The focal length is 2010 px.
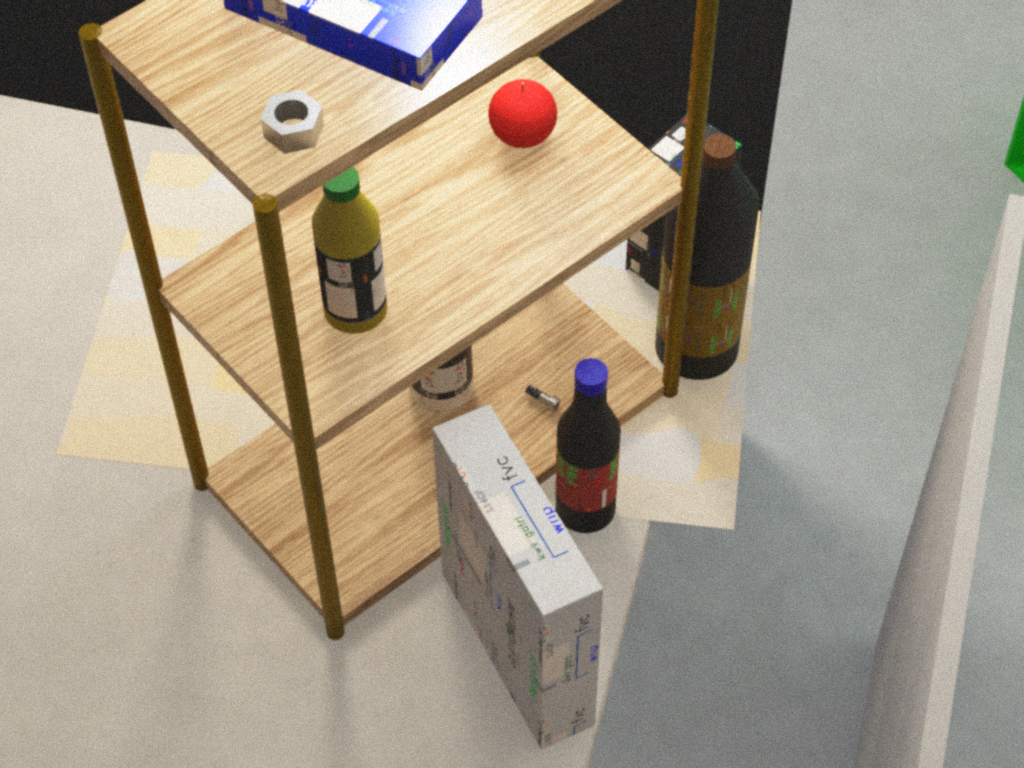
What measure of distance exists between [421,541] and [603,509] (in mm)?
179

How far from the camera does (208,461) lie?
202.6 cm

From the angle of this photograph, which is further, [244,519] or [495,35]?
[244,519]

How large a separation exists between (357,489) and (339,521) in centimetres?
4.0

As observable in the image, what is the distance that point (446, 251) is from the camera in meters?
1.77

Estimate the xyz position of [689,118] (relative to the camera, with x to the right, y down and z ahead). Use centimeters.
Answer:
(15.3, -22.9, 172.9)

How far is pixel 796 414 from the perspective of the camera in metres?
3.04

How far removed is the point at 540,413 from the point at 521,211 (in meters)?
0.30

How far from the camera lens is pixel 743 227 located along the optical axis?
1894 millimetres

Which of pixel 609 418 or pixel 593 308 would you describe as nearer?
pixel 609 418

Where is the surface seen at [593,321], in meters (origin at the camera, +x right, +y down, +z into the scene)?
(0.085, -0.065, 2.102)

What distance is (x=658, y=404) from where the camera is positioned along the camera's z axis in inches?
81.19

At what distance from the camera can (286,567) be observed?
6.342ft

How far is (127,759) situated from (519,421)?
510mm

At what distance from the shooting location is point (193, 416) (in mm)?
1908

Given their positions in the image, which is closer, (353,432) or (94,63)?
(94,63)

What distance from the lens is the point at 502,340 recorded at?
208.9 centimetres
